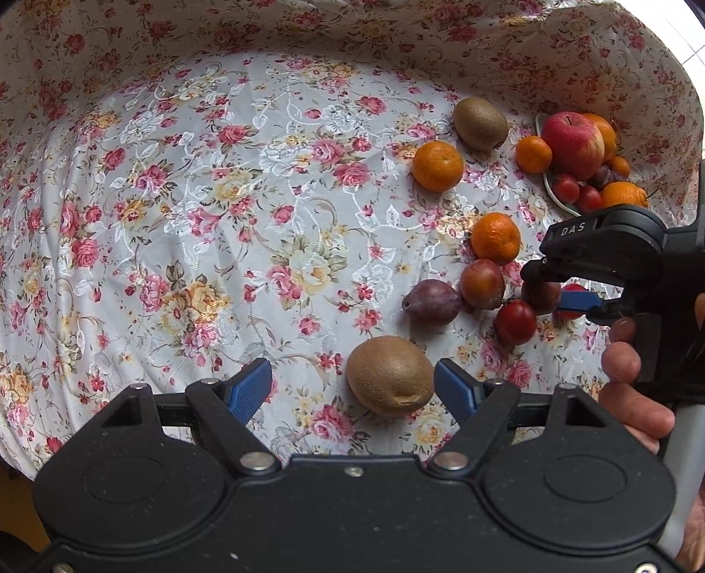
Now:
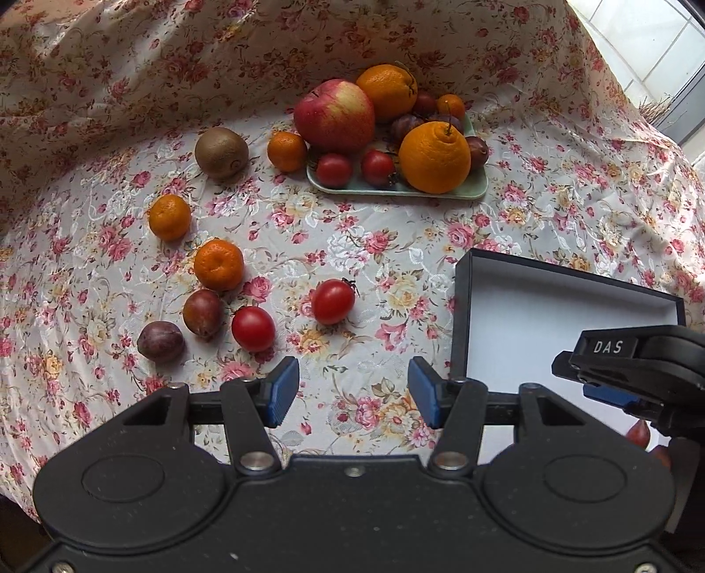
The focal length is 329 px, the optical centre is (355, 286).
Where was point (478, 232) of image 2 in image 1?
hidden
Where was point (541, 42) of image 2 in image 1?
[682, 144]
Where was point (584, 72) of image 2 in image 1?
[692, 172]
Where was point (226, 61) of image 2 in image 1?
[492, 40]
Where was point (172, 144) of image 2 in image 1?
[407, 86]
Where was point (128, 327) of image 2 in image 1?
[368, 274]
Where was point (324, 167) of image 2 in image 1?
[566, 185]
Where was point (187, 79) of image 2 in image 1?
[451, 33]
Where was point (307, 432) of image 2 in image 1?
hidden
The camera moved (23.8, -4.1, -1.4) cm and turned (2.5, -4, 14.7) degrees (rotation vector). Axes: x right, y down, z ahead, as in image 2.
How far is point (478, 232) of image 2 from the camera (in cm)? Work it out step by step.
Same point in image 1: hidden, so can't triangulate
Estimated depth ≈ 30.7 cm
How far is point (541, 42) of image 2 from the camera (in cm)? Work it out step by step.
Same point in image 1: (682, 144)
Lens distortion: too large to triangulate
Estimated depth ≈ 27.4 cm
